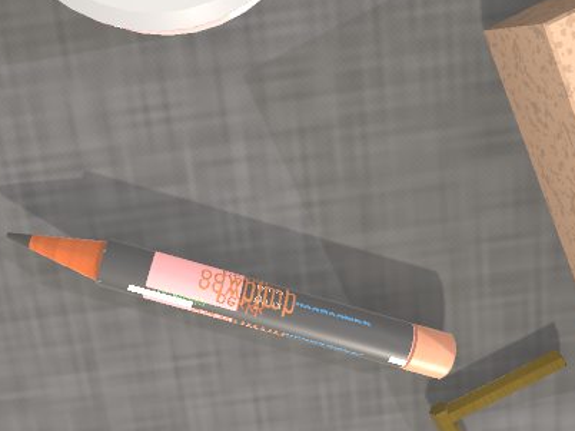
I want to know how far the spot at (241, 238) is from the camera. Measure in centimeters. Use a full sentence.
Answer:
The spot at (241, 238) appears at a camera distance of 22.3 cm.
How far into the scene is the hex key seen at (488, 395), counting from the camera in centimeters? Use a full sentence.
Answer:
The hex key seen at (488, 395) has a depth from the camera of 23.3 cm.
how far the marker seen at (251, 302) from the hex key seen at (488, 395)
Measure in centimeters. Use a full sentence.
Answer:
distance from the marker seen at (251, 302) to the hex key seen at (488, 395) is roughly 8.5 cm
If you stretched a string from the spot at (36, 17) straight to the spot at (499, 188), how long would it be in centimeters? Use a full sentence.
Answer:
The direct distance between the spot at (36, 17) and the spot at (499, 188) works out to 14.6 cm.
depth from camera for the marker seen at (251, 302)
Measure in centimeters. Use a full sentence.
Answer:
The marker seen at (251, 302) has a depth from the camera of 21.3 cm.
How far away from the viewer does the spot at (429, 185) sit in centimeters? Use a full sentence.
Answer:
Seen from the camera, the spot at (429, 185) lies at a depth of 22.4 cm.
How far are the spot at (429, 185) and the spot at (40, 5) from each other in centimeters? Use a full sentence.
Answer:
A string stretched from the spot at (429, 185) to the spot at (40, 5) would measure 12.5 cm.
